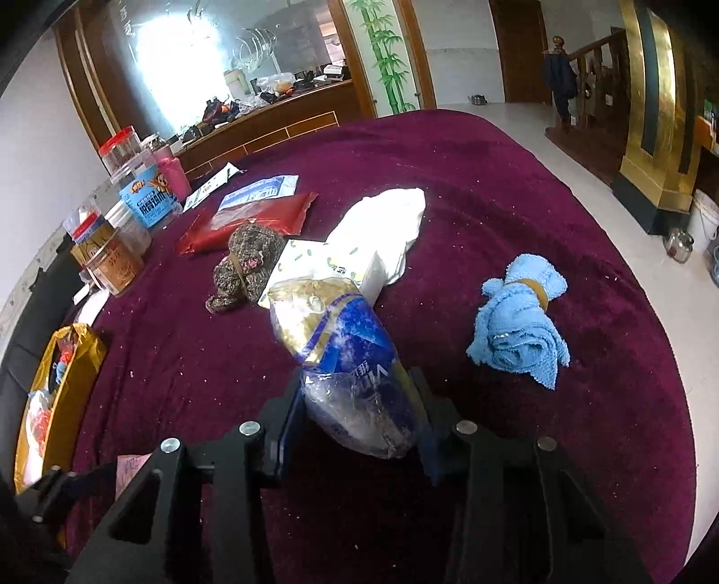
The surface at <226, 239> is at a depth of 0.276 m.
The surface at <461, 372> is at a depth of 0.134 m.
The surface at <410, 83> is at a depth of 0.895 m.
The surface at <202, 230> is at a depth of 0.297 m.
